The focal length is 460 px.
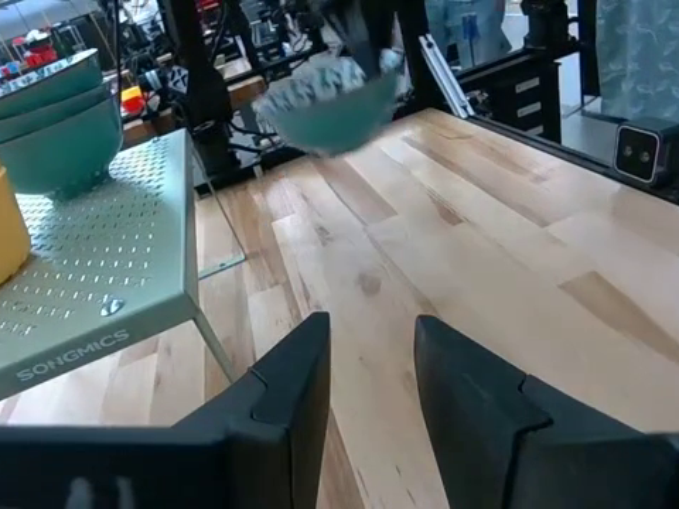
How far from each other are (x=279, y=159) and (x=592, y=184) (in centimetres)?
49.7

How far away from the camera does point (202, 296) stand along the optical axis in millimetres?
482

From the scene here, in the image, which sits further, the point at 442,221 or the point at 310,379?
the point at 442,221

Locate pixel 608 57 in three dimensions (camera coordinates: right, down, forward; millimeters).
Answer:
(1775, -1299, 2998)

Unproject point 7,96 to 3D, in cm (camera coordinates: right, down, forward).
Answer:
(-22.5, -10.7, 30.8)

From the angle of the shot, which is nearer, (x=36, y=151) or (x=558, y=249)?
(x=36, y=151)

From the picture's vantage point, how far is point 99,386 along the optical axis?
405 millimetres

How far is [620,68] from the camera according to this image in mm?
2932

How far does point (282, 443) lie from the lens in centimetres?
5.2

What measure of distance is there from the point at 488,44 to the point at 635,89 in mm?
2663

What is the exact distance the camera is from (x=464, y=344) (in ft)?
0.286

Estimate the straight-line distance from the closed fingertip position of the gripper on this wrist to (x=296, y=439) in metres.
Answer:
0.053

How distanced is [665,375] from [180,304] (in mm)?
254

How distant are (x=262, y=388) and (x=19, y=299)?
20.4 centimetres

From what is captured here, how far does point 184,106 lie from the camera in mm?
659

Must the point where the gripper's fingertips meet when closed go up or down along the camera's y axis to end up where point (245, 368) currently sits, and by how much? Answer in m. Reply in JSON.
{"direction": "down", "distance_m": 0.071}

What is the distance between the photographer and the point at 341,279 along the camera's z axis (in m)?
0.426

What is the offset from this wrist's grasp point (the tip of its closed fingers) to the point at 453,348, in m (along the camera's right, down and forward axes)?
(0.011, -0.002, -0.024)

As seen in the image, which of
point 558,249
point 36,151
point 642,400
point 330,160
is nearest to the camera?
point 642,400

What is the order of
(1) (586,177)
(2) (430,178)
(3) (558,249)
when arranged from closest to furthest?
(3) (558,249), (1) (586,177), (2) (430,178)

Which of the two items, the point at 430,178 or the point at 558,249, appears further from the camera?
the point at 430,178

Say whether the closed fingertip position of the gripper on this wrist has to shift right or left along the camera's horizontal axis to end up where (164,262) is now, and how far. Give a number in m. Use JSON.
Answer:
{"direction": "left", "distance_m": 0.086}

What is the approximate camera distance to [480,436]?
0.071 meters

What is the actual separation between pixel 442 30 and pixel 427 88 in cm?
10.0

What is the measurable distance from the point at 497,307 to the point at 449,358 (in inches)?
10.50

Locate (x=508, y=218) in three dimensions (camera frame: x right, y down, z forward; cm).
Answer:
(15.6, -3.3, 42.1)

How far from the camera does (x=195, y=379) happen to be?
0.372m
